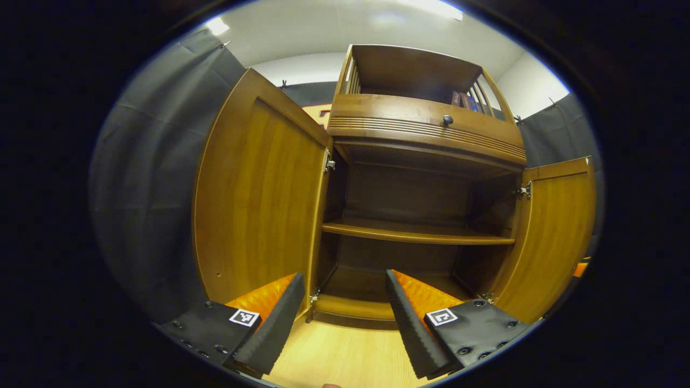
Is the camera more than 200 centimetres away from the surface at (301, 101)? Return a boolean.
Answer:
False
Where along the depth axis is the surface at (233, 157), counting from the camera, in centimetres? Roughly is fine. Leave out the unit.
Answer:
15
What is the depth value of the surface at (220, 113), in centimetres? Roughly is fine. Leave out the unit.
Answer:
11
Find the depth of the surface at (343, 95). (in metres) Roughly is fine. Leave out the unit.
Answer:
0.39
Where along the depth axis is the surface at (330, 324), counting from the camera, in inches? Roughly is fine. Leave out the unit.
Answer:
17
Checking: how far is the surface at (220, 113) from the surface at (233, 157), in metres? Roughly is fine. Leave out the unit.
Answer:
0.06
